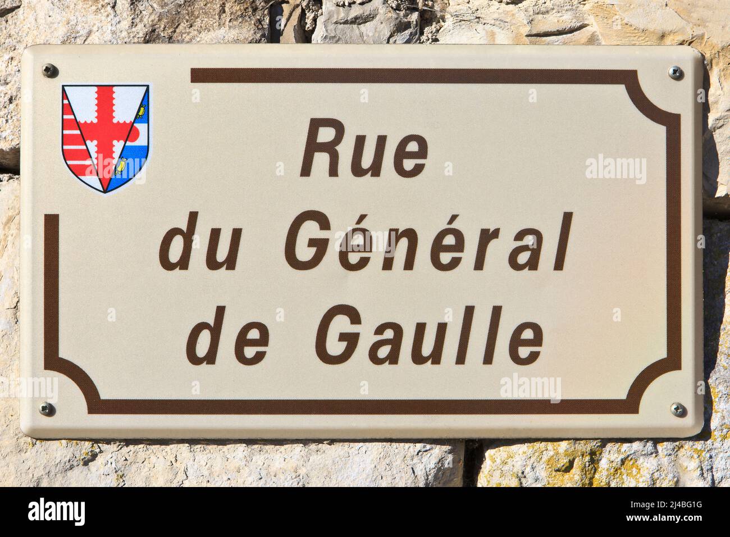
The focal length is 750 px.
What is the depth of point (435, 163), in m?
0.491
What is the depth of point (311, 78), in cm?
49.4
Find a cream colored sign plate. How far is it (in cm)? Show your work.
Position in the image: (313, 213)
Edge pixels: (26, 239), (701, 249)
Apparent span = sqrt((701 - 26)^2 + (249 - 239)^2) = 675 px
Physical span: about 44.5 cm
Distance = focal length * physical span / apparent span = 750 * 44.5 / 675 = 49.4 cm
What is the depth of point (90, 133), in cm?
49.2
